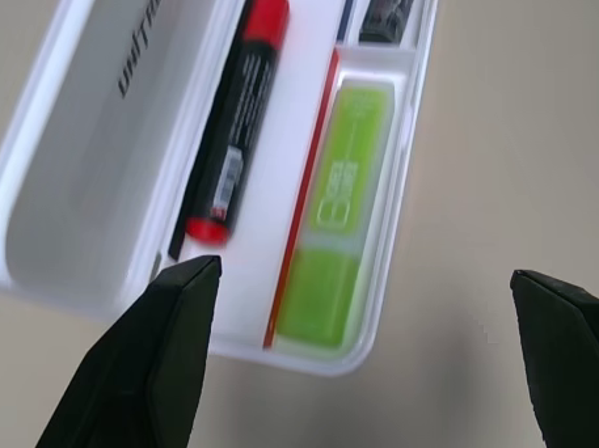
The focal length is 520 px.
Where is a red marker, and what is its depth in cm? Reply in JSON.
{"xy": [236, 122], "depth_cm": 21.6}
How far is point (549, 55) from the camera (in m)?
0.217
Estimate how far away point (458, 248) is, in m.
0.198
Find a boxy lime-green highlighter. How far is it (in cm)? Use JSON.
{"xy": [341, 214], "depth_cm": 19.8}
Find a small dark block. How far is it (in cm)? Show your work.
Pixel: (391, 7)
Edges: (370, 0), (409, 12)
Apparent size = sqrt((409 - 370)**2 + (12 - 0)**2) = 41 px
Physical size ~ 1.8 cm
Depth = focal length * physical size / apparent size = 520 * 1.8 / 41 = 22.8 cm
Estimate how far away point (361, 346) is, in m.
0.190
